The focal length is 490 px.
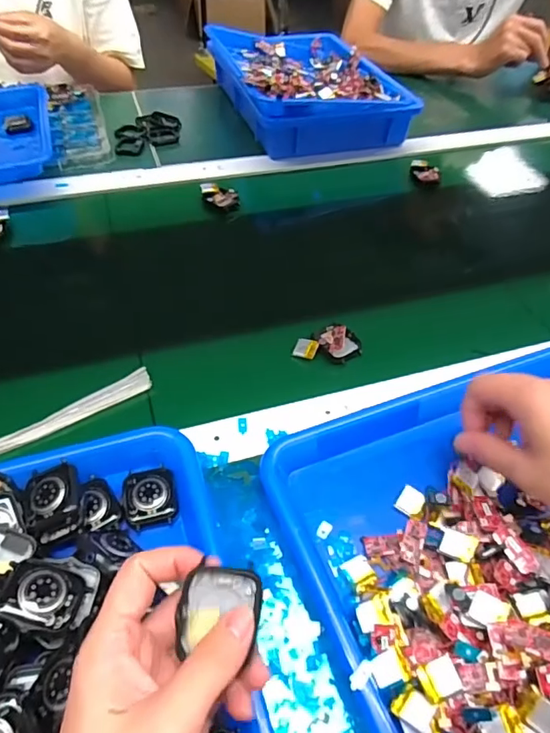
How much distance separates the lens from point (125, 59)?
2.970 feet

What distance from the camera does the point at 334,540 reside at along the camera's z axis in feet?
1.159

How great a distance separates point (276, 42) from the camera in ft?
2.816

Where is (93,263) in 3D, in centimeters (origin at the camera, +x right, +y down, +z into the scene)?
(-40.1, -22.7, 109.0)

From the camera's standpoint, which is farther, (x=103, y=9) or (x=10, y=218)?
(x=103, y=9)

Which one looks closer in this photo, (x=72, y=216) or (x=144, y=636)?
(x=144, y=636)

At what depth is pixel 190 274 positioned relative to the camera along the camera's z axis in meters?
1.088

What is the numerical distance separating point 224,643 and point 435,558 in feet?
0.597

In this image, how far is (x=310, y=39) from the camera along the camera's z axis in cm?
87.5

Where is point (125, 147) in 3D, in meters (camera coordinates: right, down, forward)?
(-0.214, -0.315, 0.711)

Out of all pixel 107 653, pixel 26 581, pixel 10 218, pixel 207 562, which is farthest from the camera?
pixel 10 218

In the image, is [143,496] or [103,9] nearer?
[143,496]

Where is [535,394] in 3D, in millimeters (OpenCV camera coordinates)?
(162, 17, 308)

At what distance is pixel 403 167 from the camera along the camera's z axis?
70.0 centimetres

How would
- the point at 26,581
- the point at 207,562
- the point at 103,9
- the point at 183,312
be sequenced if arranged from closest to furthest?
the point at 207,562, the point at 26,581, the point at 103,9, the point at 183,312

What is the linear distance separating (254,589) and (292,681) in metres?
0.107

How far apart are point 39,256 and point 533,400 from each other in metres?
1.066

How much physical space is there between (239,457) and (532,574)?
21.9cm

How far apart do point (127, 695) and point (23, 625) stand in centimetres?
10.4

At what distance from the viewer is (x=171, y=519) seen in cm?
35.6

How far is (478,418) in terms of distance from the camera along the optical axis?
35.5 centimetres

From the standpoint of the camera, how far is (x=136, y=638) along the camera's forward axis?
8.80 inches

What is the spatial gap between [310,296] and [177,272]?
0.340 m
